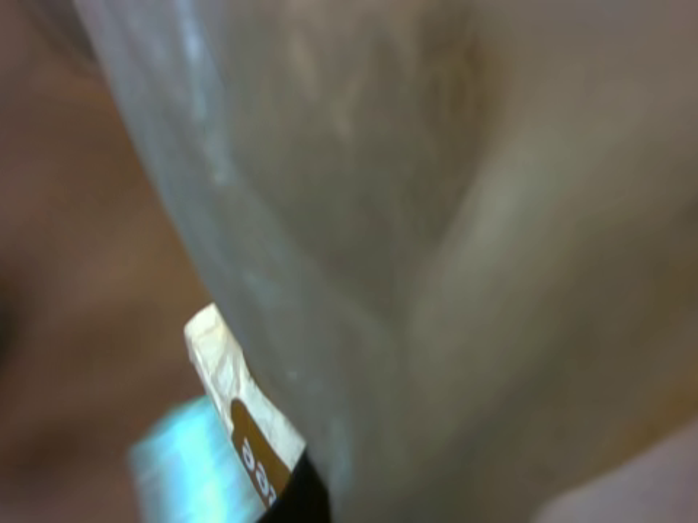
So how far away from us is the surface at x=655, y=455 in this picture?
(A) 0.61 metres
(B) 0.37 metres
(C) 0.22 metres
B
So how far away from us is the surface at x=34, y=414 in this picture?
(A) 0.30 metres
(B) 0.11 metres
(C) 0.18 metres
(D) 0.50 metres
D
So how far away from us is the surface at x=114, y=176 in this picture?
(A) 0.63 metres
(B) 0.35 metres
A
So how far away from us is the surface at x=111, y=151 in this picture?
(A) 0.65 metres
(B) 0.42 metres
A
